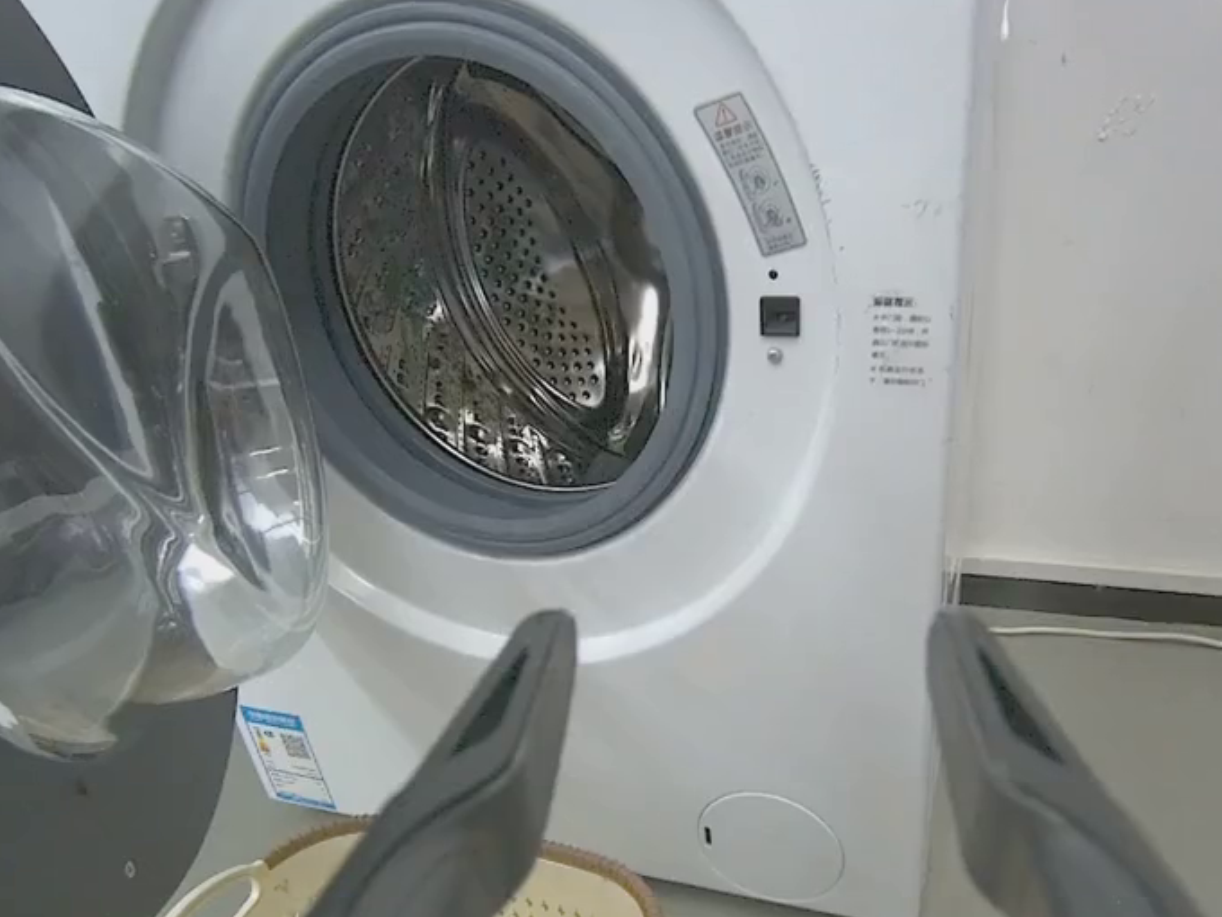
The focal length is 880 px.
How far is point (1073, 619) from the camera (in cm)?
107.9
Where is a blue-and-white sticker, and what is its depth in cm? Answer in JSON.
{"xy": [279, 745], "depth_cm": 78.3}
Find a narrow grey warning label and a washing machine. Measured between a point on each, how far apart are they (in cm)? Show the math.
Narrow grey warning label: pixel (726, 121), depth ≈ 44.7 cm
Washing machine: pixel (696, 412), depth ≈ 52.9 cm
Difference in the image plane ≈ 13.4 cm
Depth difference = 52.9 - 44.7 = 8.2 cm
Total distance = √(difference in the image plane² + depth difference²) = √(13.4² + 8.2²) = 15.7 cm
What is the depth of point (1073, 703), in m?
0.94
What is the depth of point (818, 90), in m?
0.41
